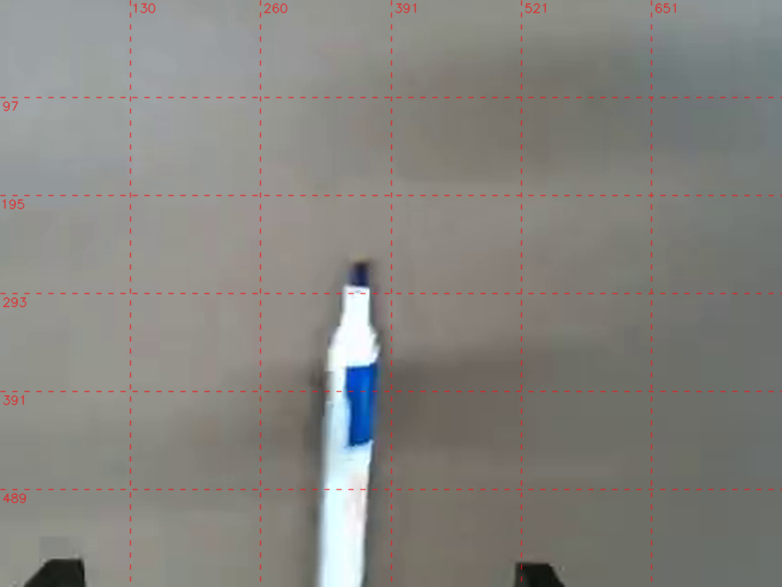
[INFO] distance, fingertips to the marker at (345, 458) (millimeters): 84
